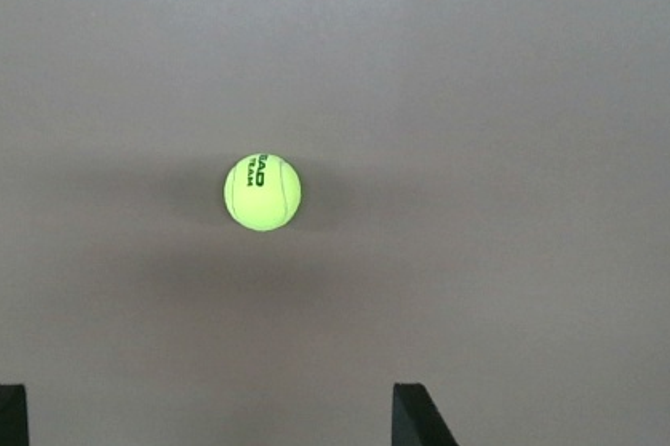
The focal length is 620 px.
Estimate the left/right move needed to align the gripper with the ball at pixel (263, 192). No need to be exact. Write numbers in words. Right two centimetres
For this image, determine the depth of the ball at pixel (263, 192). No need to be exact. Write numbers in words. Fifty centimetres
